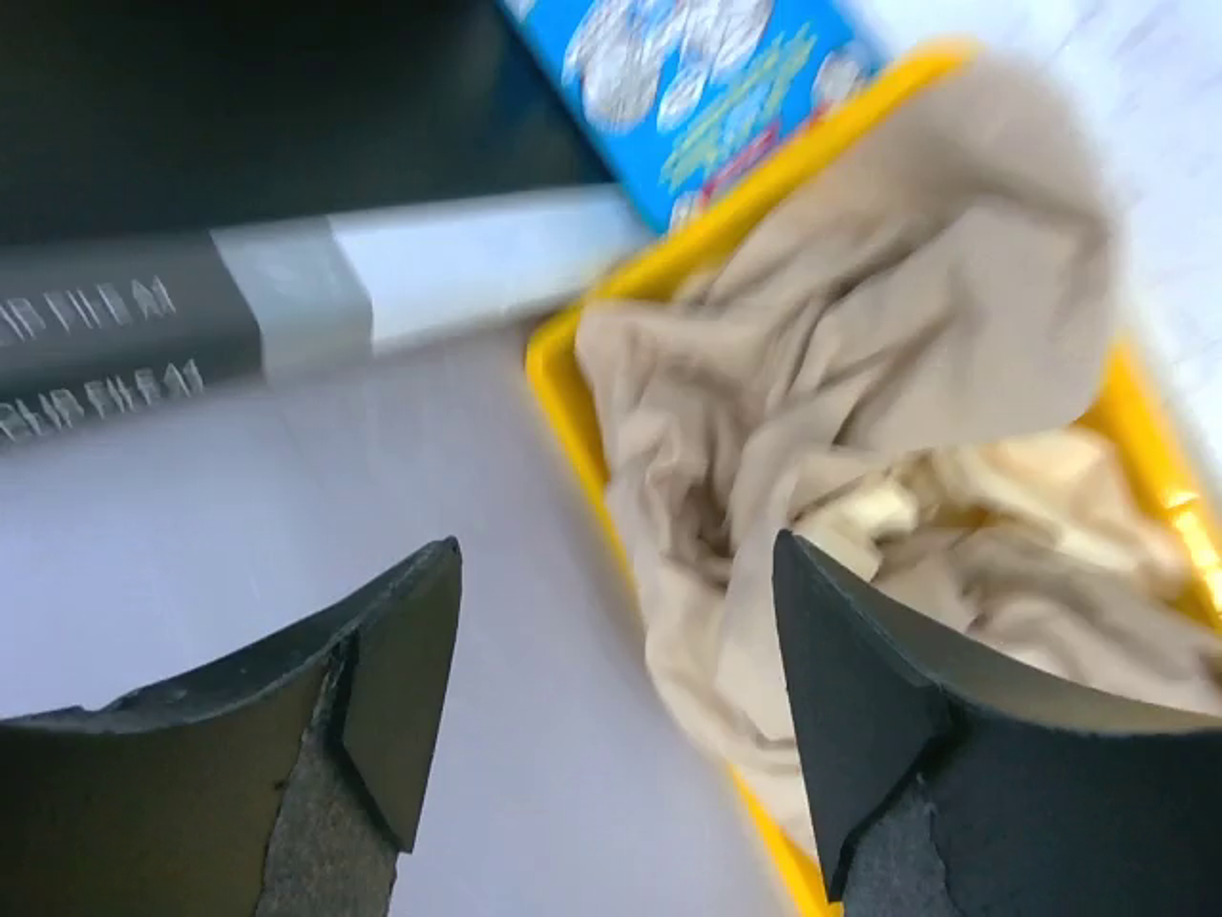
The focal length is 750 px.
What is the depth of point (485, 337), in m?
0.399
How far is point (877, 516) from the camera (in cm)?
27.7
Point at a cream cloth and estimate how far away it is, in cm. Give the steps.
Position in the image: (919, 306)
Opposite edges: (617, 524), (1084, 409)
Size in pixels = sqrt((1084 - 617)^2 + (524 - 409)^2) = 481 px
Real size: about 17.5 cm
Distance = focal length * real size / size in pixels = 750 * 17.5 / 481 = 27.3 cm
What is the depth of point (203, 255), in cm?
24.3
